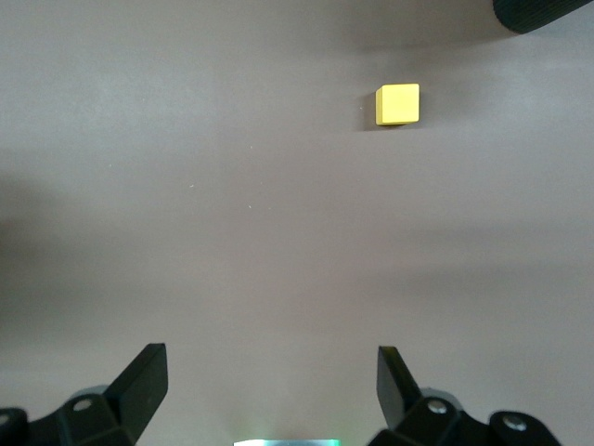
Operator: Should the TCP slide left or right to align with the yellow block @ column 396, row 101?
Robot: Right
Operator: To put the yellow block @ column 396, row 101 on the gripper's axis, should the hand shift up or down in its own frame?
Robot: Up
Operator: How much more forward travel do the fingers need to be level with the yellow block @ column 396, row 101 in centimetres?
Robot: 34.3 centimetres
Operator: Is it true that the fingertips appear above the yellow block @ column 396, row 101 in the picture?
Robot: No
